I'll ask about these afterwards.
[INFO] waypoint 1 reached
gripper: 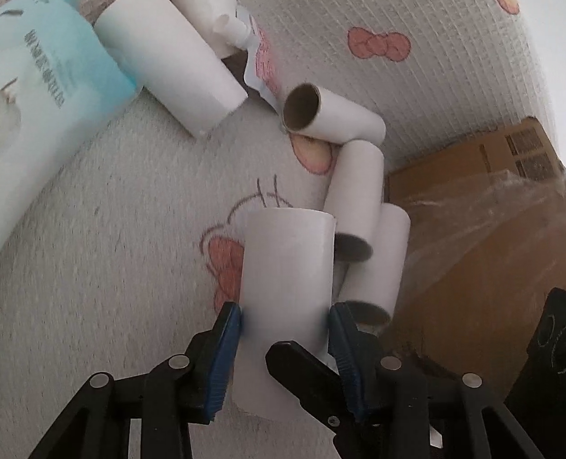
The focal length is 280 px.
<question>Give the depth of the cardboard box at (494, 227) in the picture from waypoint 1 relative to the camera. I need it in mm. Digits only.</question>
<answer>179</answer>
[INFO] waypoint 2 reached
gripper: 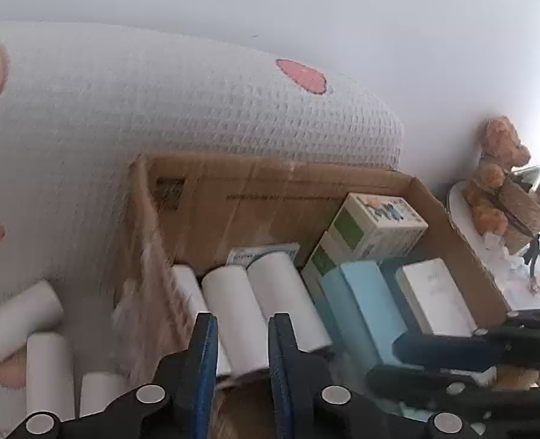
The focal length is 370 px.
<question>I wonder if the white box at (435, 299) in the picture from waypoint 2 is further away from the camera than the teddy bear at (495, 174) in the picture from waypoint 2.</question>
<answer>no</answer>
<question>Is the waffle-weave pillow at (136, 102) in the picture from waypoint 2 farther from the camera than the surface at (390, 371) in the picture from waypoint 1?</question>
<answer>yes</answer>
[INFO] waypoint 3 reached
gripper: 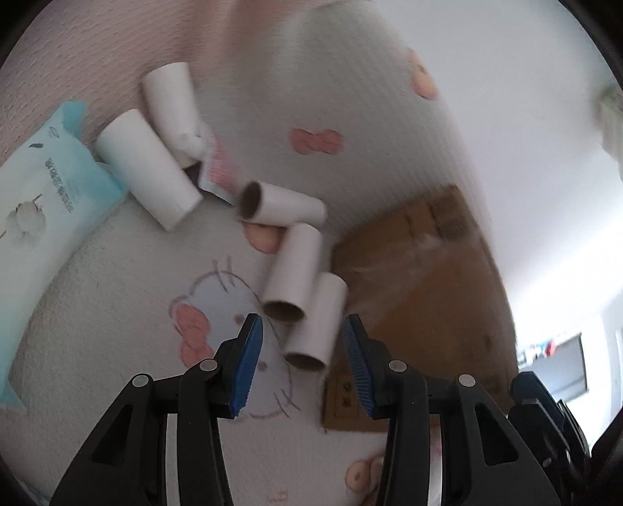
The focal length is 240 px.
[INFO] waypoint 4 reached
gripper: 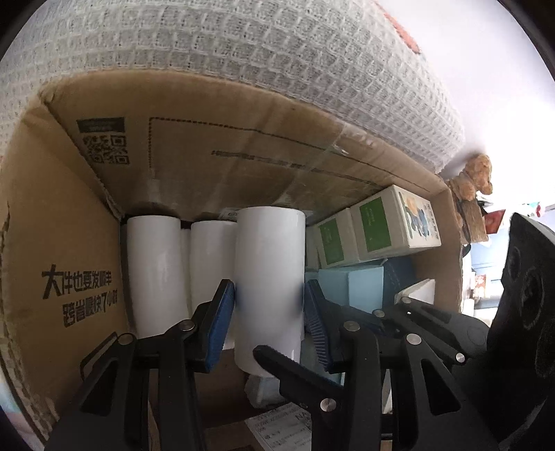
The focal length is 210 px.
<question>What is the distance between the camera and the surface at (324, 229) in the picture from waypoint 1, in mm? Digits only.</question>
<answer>118</answer>
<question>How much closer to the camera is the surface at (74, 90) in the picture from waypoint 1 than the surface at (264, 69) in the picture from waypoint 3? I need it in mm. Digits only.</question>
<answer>95</answer>
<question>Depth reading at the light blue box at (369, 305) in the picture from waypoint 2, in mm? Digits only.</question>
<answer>299</answer>
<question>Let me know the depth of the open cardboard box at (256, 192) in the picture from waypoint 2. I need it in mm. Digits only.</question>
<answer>304</answer>
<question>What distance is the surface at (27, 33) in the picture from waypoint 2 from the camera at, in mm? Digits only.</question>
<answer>186</answer>
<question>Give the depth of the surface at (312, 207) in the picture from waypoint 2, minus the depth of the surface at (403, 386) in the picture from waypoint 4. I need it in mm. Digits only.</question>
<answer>303</answer>
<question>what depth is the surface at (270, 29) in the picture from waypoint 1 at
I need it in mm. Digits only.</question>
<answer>206</answer>
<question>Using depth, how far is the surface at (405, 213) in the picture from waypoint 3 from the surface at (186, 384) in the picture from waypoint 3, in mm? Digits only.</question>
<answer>280</answer>
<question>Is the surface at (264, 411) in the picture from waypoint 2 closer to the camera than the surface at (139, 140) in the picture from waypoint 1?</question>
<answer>no</answer>
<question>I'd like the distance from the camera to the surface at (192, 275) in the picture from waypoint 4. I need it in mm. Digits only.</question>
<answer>163</answer>
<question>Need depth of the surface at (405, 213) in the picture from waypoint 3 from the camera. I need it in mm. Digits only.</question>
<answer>272</answer>
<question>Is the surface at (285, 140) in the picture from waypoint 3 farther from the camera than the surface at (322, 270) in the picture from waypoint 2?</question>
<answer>no</answer>
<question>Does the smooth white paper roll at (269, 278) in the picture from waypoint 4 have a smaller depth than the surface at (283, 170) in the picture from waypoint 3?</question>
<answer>yes</answer>
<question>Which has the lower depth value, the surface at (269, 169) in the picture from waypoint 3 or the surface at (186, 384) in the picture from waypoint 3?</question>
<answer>surface at (186, 384) in the picture from waypoint 3</answer>
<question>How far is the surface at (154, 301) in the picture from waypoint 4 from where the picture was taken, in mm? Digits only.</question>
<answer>141</answer>
